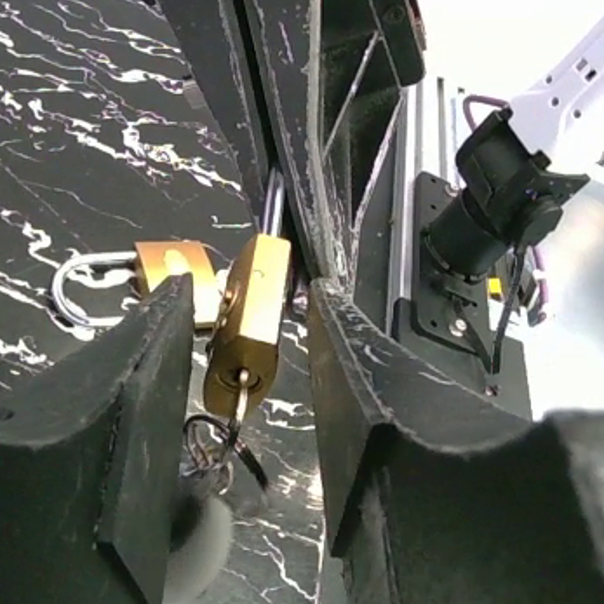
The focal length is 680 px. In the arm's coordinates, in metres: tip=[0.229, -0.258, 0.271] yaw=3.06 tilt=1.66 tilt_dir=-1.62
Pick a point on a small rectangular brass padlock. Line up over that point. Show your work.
Small rectangular brass padlock: pixel (244, 342)
Going straight down, the gripper lands at: (247, 296)
Error right in the picture ~ -0.005 m
Error up in the picture ~ -0.022 m
Picture right, in the arm's axes = (cos(yaw), sin(yaw)) = (cos(3.06), sin(3.06)) = (-0.997, 0.082)
Picture up, in the arm's axes = (-sin(yaw), cos(yaw)) = (-0.082, -0.997)
Move = error right * picture right + error up * picture up = -0.005 * (-0.997, 0.082) + (-0.022) * (-0.082, -0.997) = (0.007, 0.022) m
Goal = tip + move = (0.229, -0.258) + (0.007, 0.022) = (0.236, -0.236) m
Distance to move = sqrt(0.007**2 + 0.022**2) = 0.023 m
Lined up to begin with (within 0.02 m)? 0.023 >= 0.02, so no
